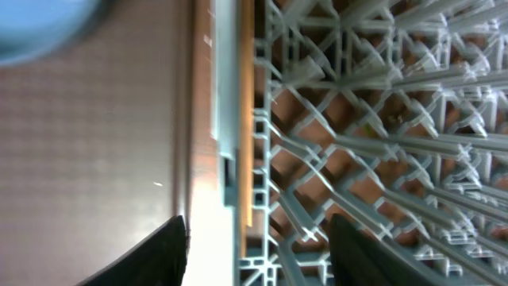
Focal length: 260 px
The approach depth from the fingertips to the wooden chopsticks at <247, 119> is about fourteen centimetres.
